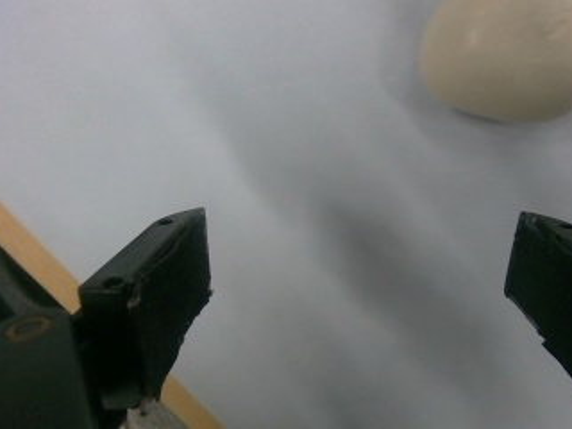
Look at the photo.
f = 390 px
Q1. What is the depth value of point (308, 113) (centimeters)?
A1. 14.0 centimeters

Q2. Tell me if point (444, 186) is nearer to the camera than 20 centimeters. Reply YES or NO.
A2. YES

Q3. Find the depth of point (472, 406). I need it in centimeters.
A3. 15.7 centimeters

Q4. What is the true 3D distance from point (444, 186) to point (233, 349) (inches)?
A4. 4.3 inches

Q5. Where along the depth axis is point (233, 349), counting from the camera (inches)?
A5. 6.6 inches

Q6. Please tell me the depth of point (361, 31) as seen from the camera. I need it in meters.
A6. 0.132 meters

